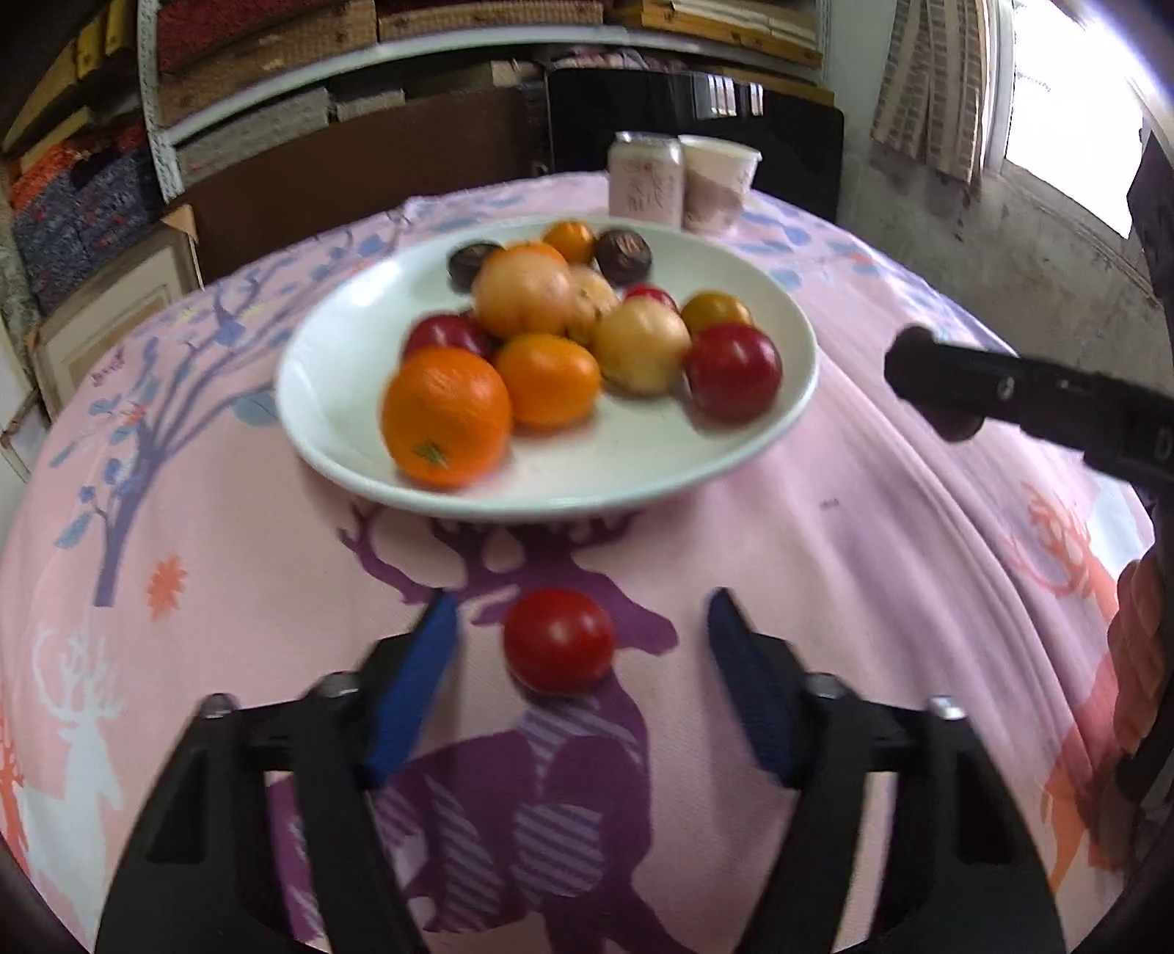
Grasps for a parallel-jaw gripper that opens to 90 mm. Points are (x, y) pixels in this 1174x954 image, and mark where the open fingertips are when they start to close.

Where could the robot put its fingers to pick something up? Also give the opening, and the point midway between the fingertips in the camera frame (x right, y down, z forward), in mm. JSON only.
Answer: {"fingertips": [[468, 664], [646, 636]], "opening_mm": 52, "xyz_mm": [-6, 48, 123]}

